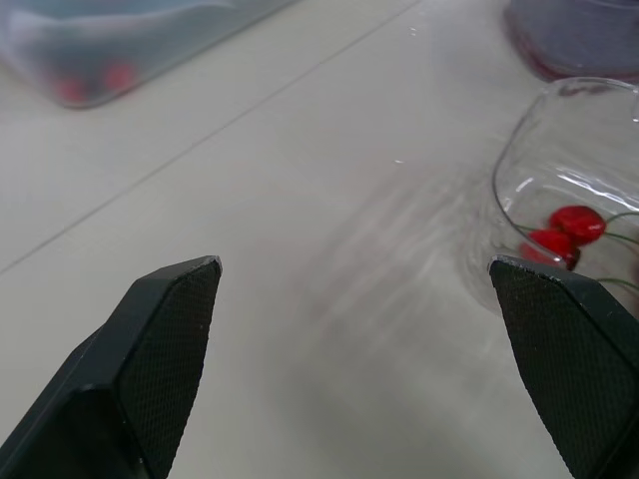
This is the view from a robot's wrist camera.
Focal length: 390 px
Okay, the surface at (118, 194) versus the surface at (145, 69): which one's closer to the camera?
the surface at (118, 194)

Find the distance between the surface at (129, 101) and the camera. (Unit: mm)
326 millimeters

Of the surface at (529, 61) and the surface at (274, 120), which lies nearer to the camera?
the surface at (274, 120)

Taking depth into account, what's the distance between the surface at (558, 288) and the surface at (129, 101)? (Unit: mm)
348 millimeters

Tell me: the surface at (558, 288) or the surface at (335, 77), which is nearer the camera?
the surface at (558, 288)

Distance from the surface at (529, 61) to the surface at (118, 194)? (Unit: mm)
379 millimeters

